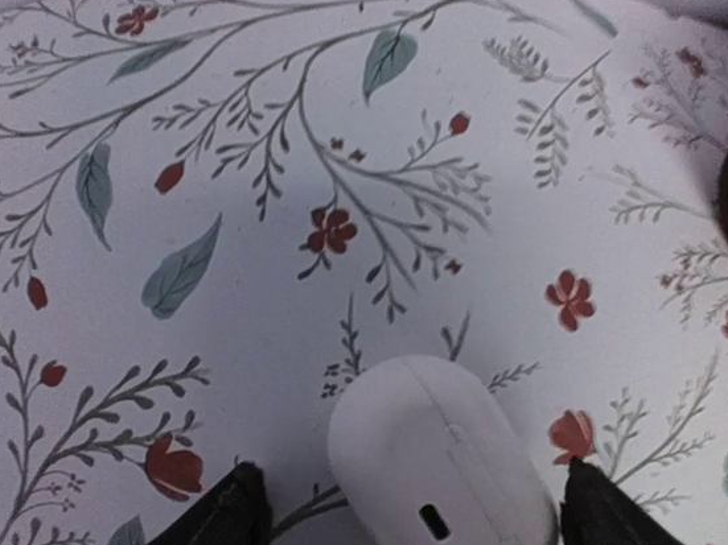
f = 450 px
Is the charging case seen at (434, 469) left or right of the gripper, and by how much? right: 4 mm
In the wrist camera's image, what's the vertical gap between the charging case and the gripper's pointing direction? up: 13 mm
